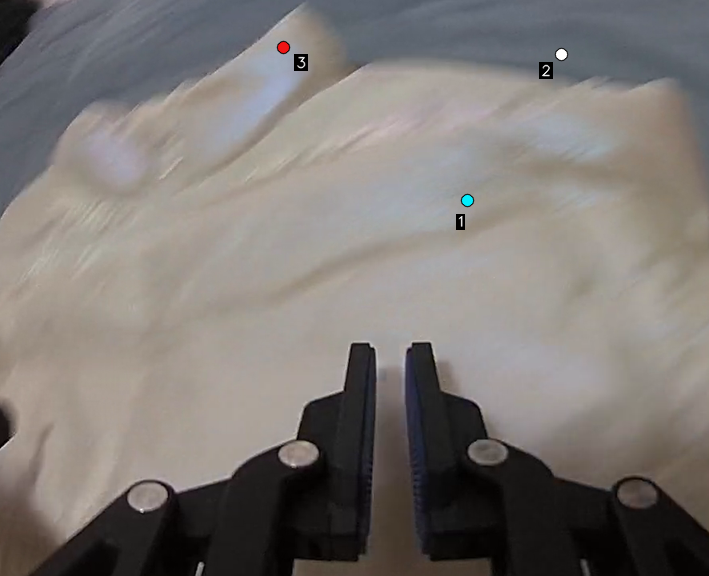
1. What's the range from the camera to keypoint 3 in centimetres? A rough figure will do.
27cm.
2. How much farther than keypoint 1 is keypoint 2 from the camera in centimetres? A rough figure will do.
8cm.
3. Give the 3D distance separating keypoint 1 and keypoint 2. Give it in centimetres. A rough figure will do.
17cm.
